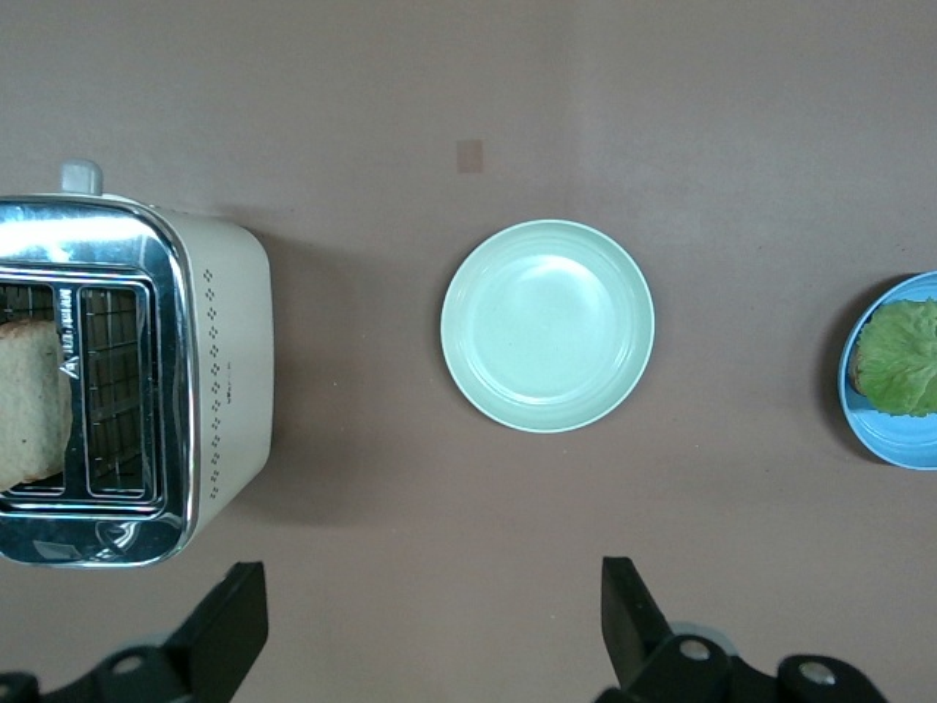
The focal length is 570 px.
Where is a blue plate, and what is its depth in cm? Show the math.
Location: (548, 311)
Endpoints: (441, 325), (653, 325)
Span in the image = 653 - 441 = 212 px
True span ≈ 20.0 cm
Depth = focal length * true span / span in the image = 570 * 20.0 / 212 = 53.8 cm
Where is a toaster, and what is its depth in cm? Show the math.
Location: (154, 293)
Endpoints: (136, 202), (136, 566)
Span in the image = 566 - 202 = 364 px
True span ≈ 24.4 cm
Depth = focal length * true span / span in the image = 570 * 24.4 / 364 = 38.2 cm
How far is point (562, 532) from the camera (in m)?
0.583
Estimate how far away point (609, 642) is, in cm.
14.3
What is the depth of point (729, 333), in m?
0.558
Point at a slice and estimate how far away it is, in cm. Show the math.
Location: (34, 387)
Endpoints: (35, 321), (35, 479)
Span in the image = 479 - 321 = 158 px
True span ≈ 10.3 cm
Depth = focal length * true span / span in the image = 570 * 10.3 / 158 = 37.2 cm
